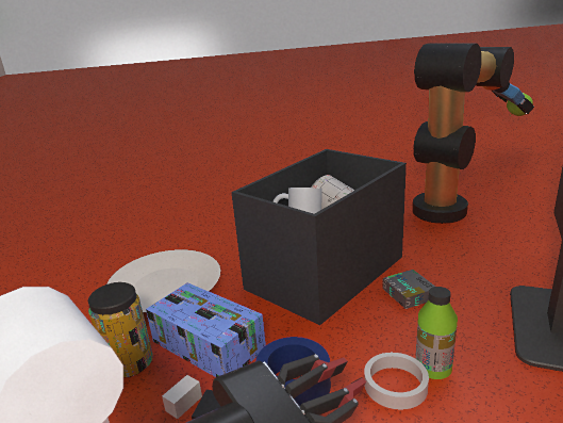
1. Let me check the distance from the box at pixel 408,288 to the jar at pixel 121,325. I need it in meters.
0.523 m.
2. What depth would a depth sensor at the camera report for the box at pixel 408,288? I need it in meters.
0.922 m.
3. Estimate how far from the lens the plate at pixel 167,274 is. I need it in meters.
1.071 m.
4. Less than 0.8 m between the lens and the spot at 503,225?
No.
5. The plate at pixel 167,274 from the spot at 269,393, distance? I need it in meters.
0.636 m.
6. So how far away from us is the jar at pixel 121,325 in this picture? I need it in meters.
0.740 m.
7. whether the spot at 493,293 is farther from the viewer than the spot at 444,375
Yes.
